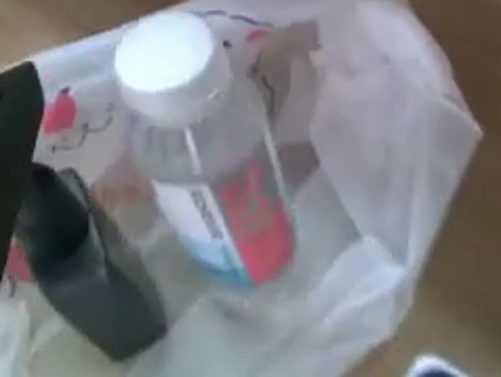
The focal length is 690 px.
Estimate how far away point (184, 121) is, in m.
0.251
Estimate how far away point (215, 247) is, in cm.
32.6
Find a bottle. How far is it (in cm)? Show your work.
Position in the image: (203, 150)
Opposite edges: (138, 165), (269, 134)
Apparent size = sqrt((269 - 138)^2 + (165 - 134)^2) = 135 px
Real size ≈ 5.4 cm
Depth = focal length * real size / apparent size = 690 * 5.4 / 135 = 27.6 cm
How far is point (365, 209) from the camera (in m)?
0.333
